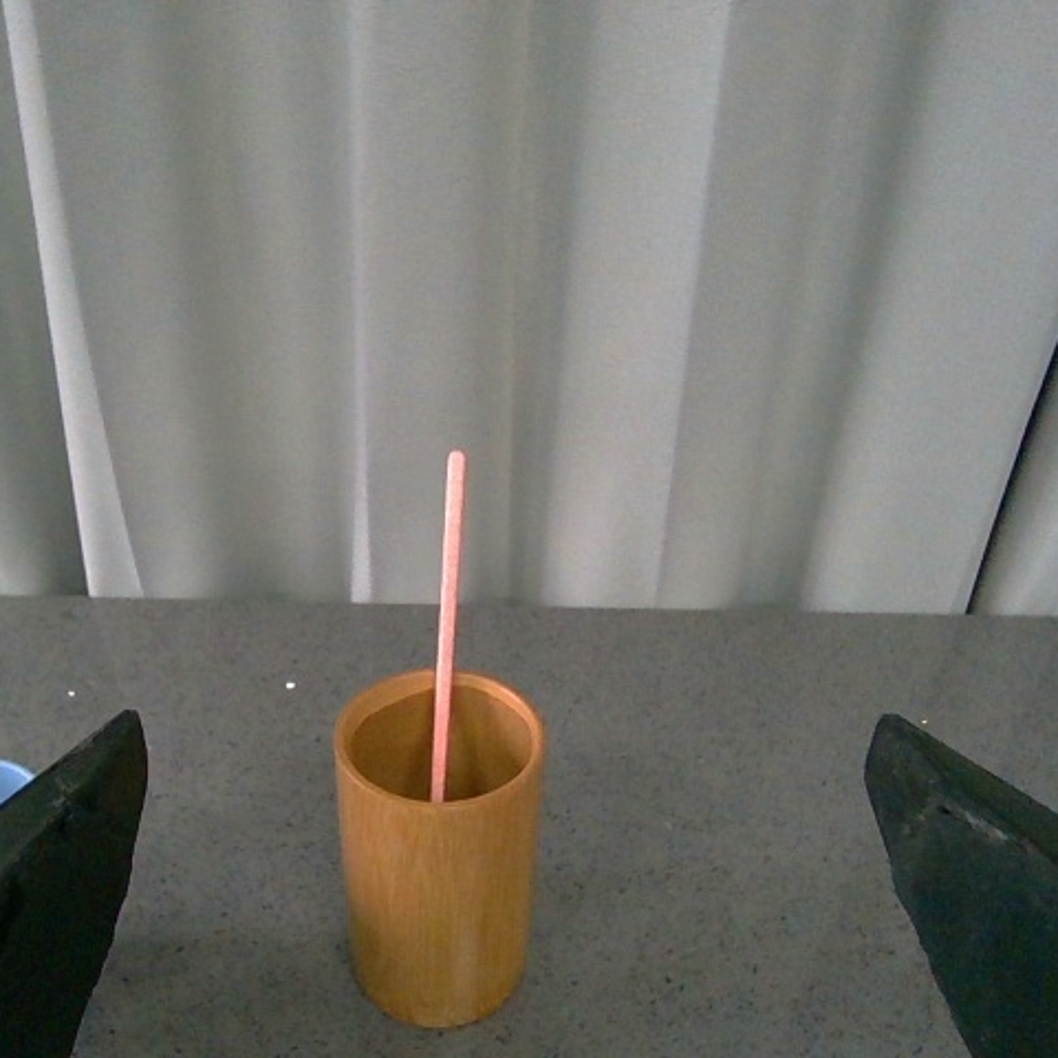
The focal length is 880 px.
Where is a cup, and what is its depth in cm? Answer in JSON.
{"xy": [439, 876], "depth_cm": 32.0}
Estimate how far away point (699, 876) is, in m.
0.436
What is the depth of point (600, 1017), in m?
0.373
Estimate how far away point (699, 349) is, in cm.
54.0
